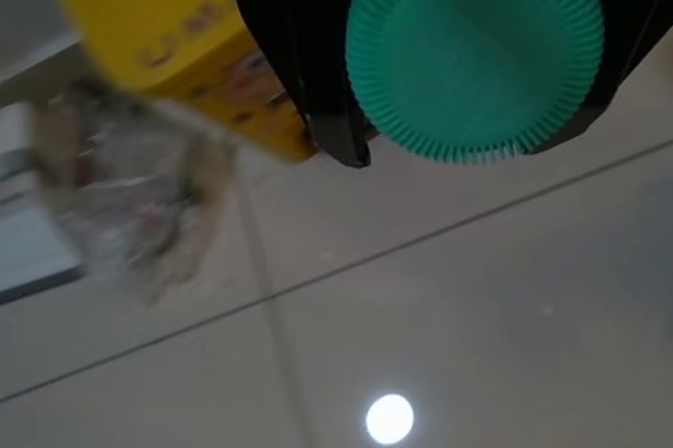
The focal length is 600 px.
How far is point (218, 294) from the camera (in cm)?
64.7
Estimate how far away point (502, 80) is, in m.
0.07
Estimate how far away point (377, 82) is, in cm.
7.0
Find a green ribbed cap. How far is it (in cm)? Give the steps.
Position in the image: (474, 26)
Edges: (348, 24), (604, 24)
Apparent size = 604 − 348 = 256 px
True size ≈ 2.9 cm
Depth = focal length × true size / apparent size = 600 × 2.9 / 256 = 6.8 cm
